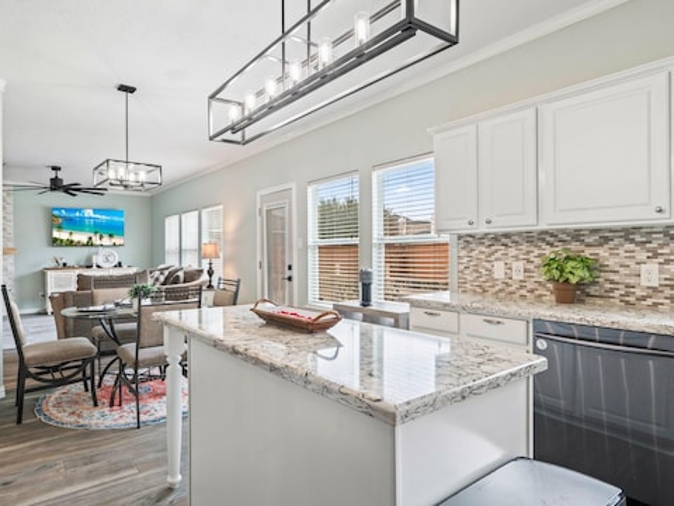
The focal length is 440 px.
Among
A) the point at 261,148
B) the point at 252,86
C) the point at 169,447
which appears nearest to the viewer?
the point at 169,447

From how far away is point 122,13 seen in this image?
2561 mm

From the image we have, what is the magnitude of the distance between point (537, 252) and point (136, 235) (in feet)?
29.5

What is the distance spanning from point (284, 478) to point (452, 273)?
2.53m

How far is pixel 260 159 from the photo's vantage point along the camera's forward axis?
5885mm

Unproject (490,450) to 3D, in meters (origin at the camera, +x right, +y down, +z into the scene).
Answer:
(0.40, 0.52, 1.19)

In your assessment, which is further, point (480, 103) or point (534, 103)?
point (480, 103)

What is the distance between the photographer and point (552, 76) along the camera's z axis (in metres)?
2.92

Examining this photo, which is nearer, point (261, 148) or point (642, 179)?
point (642, 179)

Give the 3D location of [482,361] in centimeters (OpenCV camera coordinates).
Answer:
(39, 30, 123)

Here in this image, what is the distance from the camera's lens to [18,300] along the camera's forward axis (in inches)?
327

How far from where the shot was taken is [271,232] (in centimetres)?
568

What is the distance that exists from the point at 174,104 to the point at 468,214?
2.96m

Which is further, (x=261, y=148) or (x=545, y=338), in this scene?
(x=261, y=148)

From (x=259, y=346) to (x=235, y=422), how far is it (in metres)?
0.33

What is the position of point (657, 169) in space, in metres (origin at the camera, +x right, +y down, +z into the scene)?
(1.56, -0.41, 2.27)

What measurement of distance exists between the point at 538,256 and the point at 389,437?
243cm

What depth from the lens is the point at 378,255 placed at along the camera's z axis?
13.9ft

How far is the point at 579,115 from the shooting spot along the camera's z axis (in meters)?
2.51

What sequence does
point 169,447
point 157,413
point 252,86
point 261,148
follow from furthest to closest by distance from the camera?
point 261,148, point 252,86, point 157,413, point 169,447

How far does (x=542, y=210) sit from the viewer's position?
8.83 feet

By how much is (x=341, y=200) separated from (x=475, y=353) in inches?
136

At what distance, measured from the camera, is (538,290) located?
3.00 metres
